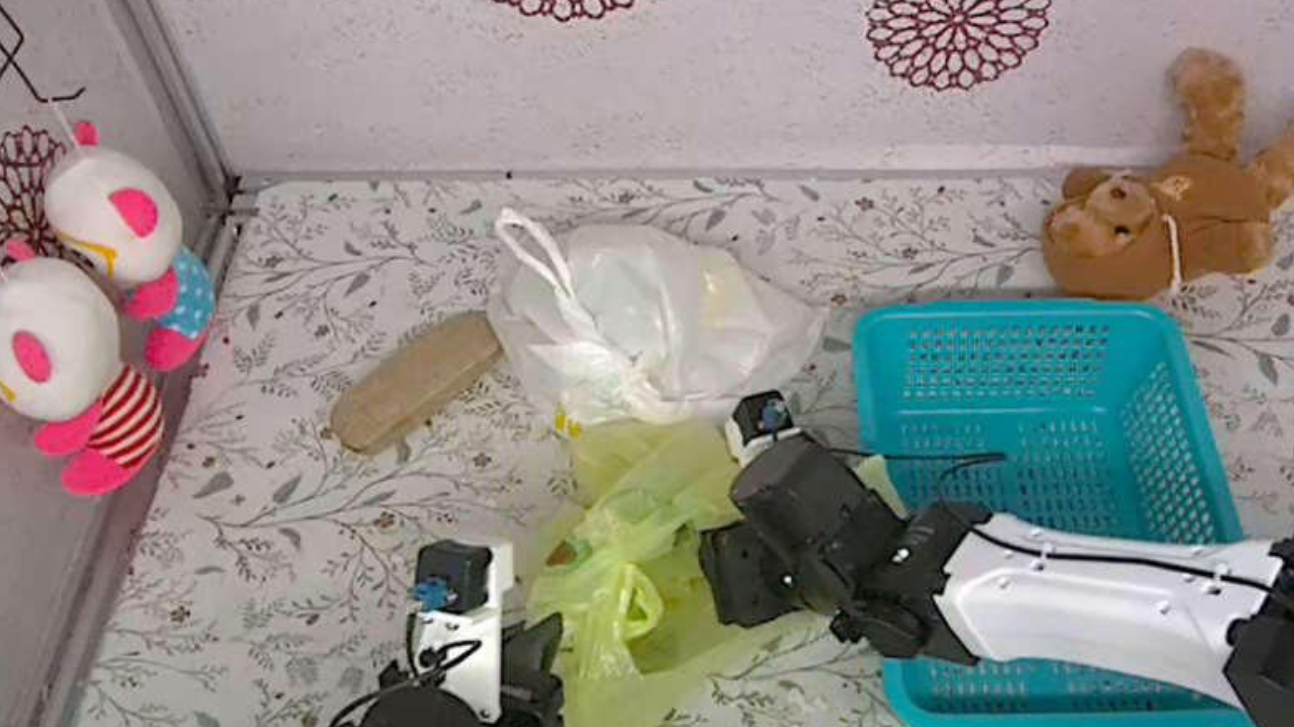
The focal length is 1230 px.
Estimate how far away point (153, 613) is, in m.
0.94
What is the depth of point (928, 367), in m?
1.13
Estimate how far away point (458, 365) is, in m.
1.06
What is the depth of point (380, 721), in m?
0.54
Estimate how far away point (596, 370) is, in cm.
97.3
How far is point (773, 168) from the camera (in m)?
1.28
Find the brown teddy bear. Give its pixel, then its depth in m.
(1114, 239), 1.075 m
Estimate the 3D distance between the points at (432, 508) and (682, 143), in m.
0.46
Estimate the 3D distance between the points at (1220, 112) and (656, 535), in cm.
71.6
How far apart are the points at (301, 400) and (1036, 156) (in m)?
0.76
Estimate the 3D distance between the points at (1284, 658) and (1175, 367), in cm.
51.3
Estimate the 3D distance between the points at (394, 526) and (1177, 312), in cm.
71.7
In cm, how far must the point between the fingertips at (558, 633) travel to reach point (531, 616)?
3.0
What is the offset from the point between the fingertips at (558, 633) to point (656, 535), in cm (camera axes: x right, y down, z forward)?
5.7, -5.5, 2.4
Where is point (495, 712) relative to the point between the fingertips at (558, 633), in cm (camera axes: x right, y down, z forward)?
-1.7, 1.4, -10.2
